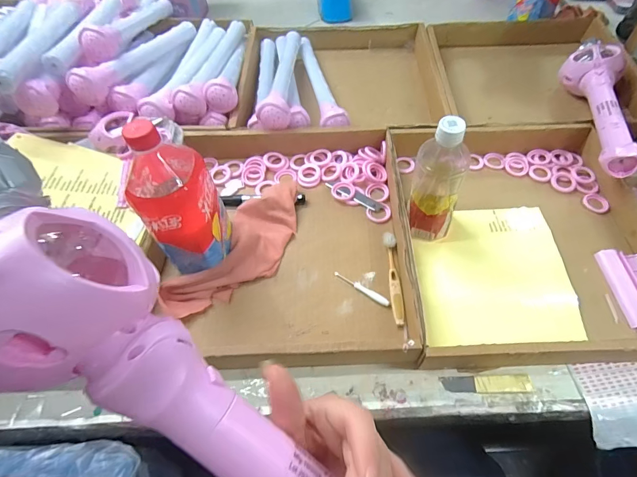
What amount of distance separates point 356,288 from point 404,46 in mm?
630

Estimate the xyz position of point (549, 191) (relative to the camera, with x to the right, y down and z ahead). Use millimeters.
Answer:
(375, -77, 566)

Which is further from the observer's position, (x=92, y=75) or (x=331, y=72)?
(x=331, y=72)

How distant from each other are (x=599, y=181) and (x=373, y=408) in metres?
0.505

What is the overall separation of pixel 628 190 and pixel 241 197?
0.580m

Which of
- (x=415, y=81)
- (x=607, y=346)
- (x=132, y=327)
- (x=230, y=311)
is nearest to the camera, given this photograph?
(x=132, y=327)

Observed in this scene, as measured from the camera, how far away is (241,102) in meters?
0.655

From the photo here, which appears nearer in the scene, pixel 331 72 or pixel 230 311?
pixel 230 311

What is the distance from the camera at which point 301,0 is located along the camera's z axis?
98.4 centimetres

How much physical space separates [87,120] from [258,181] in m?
0.316

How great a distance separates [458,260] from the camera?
0.508 metres

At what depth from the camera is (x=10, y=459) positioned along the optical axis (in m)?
0.394

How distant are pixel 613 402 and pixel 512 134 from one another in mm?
419

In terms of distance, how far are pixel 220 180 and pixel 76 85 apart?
24.9 centimetres

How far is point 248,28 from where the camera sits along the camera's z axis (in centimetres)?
81.6

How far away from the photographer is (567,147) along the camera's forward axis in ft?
1.999

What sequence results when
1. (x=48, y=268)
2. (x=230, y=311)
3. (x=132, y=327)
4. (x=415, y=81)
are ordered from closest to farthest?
(x=48, y=268) → (x=132, y=327) → (x=230, y=311) → (x=415, y=81)

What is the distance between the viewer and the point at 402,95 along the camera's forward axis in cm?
72.7

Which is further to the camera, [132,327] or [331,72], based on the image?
[331,72]

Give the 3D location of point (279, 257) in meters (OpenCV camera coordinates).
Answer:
(-0.053, 0.027, 0.528)

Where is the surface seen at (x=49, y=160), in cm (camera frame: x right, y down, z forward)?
(-40.7, -11.9, 59.2)

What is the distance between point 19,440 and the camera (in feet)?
1.453

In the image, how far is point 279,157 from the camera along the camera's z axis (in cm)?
63.4
